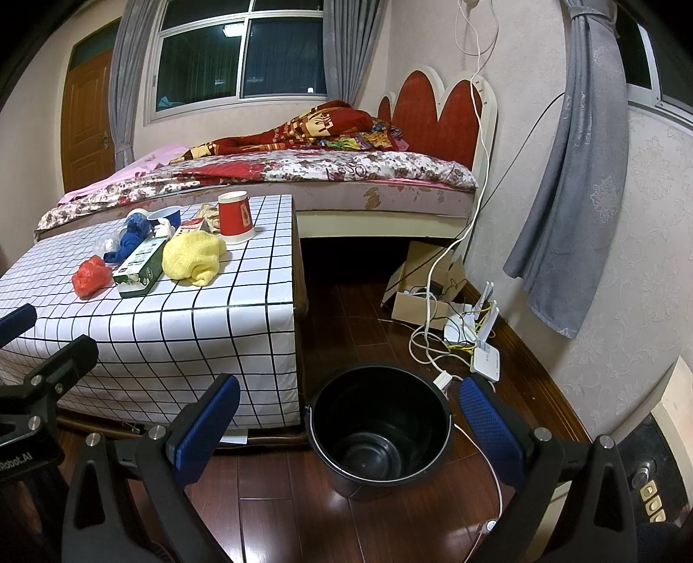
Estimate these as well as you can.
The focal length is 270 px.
> Next, the distance between pixel x=423, y=239 and the white checked cloth at x=195, y=329. (in inches) Answer in a sentence.
distance from pixel x=423, y=239 to the white checked cloth at x=195, y=329 is roughly 39.6in
> Check: the empty black bucket at x=381, y=429 nearer than 16in to camera? Reply YES or NO.
NO
> Give me the range from the camera to the white checked cloth at x=195, y=329. (in inches) Answer in a sentence.
In this image, the depth of the white checked cloth at x=195, y=329 is roughly 10.8in.
> So how far away from us is the green-and-white carton at x=141, y=261 in this picture, in inches? Answer in a sentence.
Relative to the camera, the green-and-white carton at x=141, y=261 sits at a depth of 11.7in.
> Estimate depth: the white router at x=485, y=357. (in inches) Answer in a sentence.
The picture puts the white router at x=485, y=357 at a depth of 30.9in.
> What's the distance between the green-and-white carton at x=141, y=261 and the yellow cloth at x=193, y=257, in inches? Answer in a sentence.
The green-and-white carton at x=141, y=261 and the yellow cloth at x=193, y=257 are 3.8in apart.
> Which is the closer of the two, the yellow cloth at x=193, y=257 or the red paper cup at x=235, y=216? Answer in a sentence.
Between the yellow cloth at x=193, y=257 and the red paper cup at x=235, y=216, the one closer to the camera is the yellow cloth.
